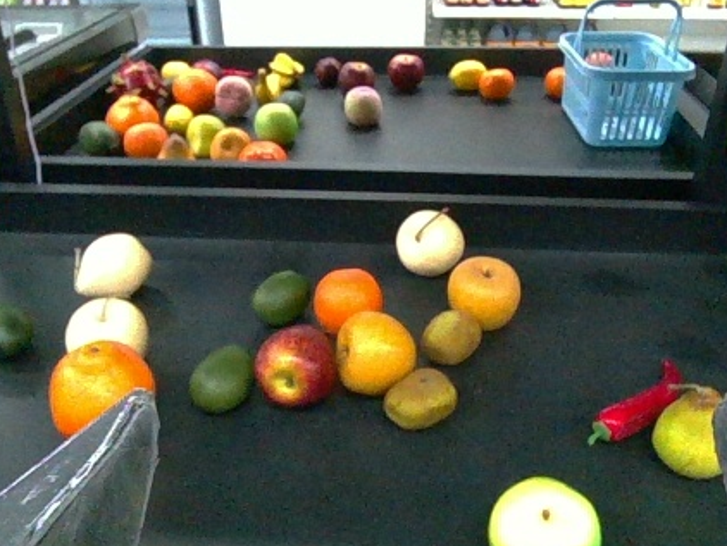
the red apple @ (293, 367) distance to camera:
66.2 cm
depth reading for the green-white apple @ (545, 534):
49.8 cm
3D dist the red apple @ (293, 367) to the red chilli @ (631, 407):
32.7 cm
the red chilli @ (631, 407) distance from lens:
65.5 cm
the spot at pixel (340, 49) depth beyond the pear @ (689, 429):
114.8 cm
the spot at pixel (717, 86) depth:
89.7 cm
